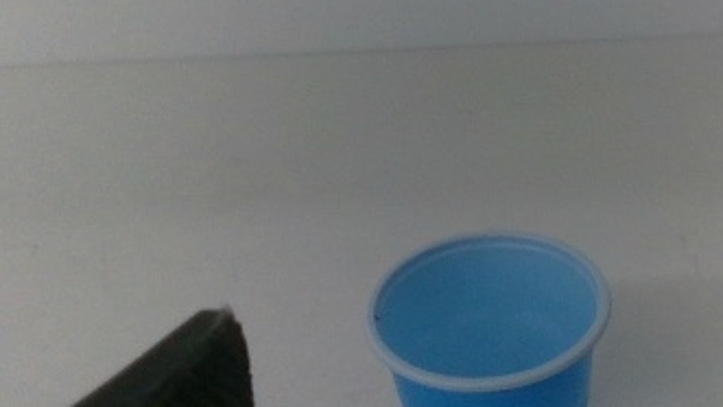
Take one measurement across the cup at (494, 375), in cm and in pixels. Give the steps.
Actual size: about 5.3 cm
Opposite edges: (394, 375), (588, 375)
Apparent size = 588 - 394 = 194 px
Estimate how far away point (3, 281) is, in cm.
44.9
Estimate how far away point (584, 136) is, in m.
0.539
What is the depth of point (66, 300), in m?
0.433
